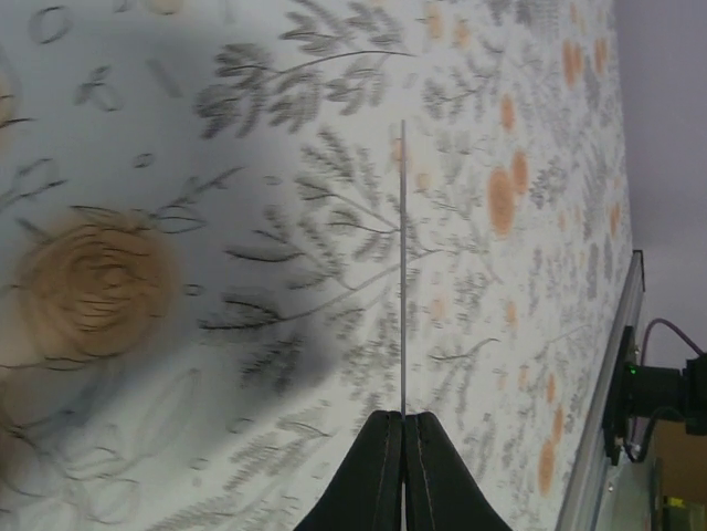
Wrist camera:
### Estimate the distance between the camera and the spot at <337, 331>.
It's about 15.4 cm away.

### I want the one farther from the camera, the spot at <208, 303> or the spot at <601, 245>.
The spot at <601, 245> is farther.

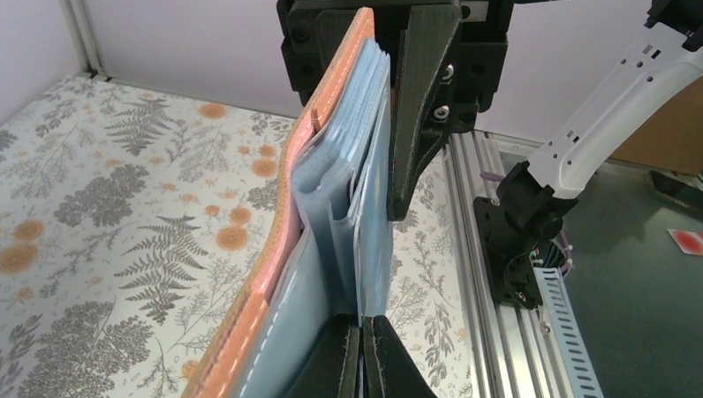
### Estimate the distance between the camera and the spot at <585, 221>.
It's about 66.8 cm away.

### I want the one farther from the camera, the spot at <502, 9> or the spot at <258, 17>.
The spot at <258, 17> is farther.

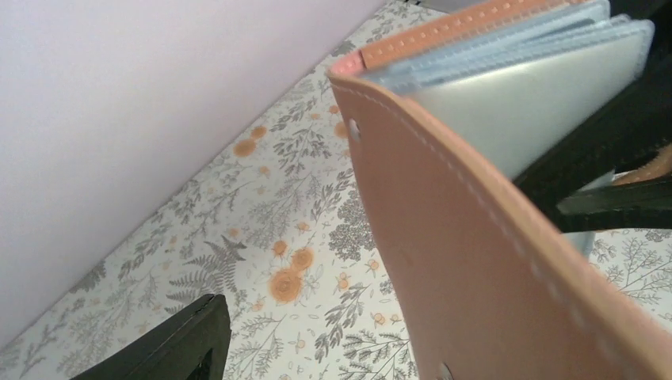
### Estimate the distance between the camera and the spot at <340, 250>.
It's about 47.2 cm away.

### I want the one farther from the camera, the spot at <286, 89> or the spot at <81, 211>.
The spot at <286, 89> is farther.

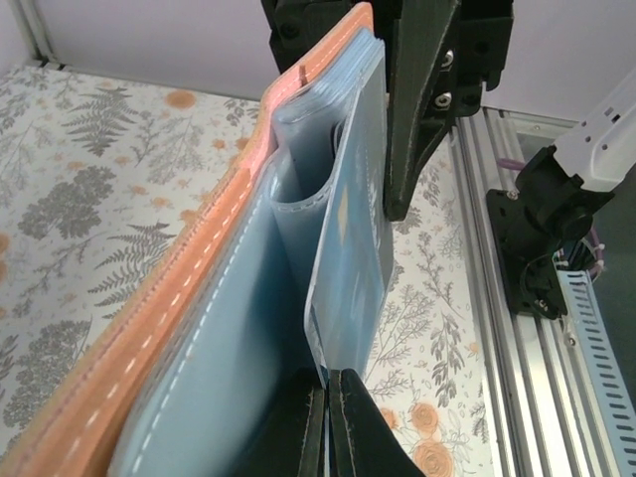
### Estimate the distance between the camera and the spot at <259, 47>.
It's about 70.5 cm away.

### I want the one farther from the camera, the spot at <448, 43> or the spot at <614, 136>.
The spot at <614, 136> is farther.

